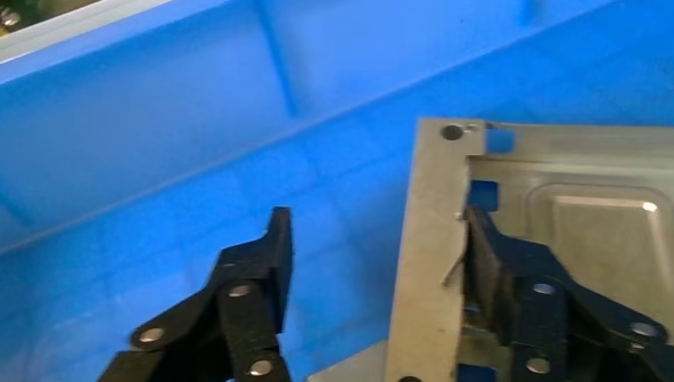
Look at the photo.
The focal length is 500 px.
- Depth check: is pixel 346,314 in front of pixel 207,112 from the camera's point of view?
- yes
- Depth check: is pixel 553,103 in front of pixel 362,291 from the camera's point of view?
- no
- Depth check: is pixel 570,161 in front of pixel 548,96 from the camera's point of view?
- yes
